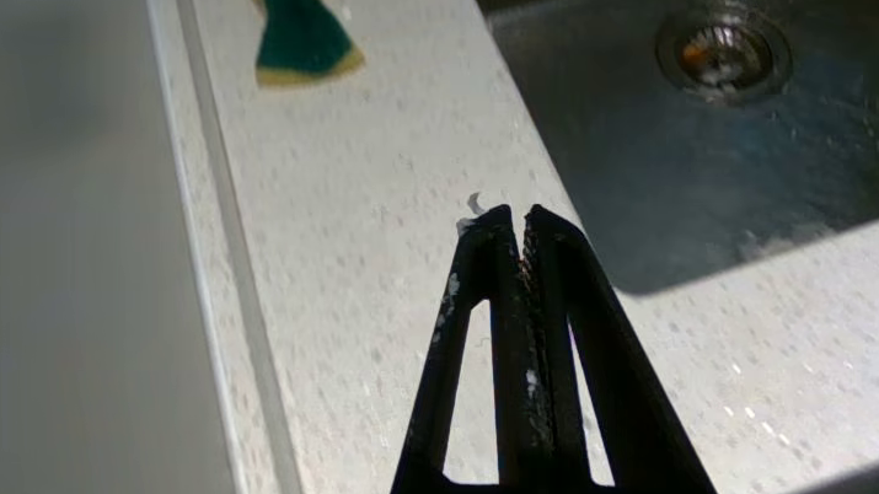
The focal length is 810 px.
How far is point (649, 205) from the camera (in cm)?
62.9
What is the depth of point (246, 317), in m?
0.311
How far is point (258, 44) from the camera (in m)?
0.406
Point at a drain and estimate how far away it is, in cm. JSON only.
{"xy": [721, 42], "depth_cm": 69.7}
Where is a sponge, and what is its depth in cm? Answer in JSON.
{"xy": [310, 50], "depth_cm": 40.4}
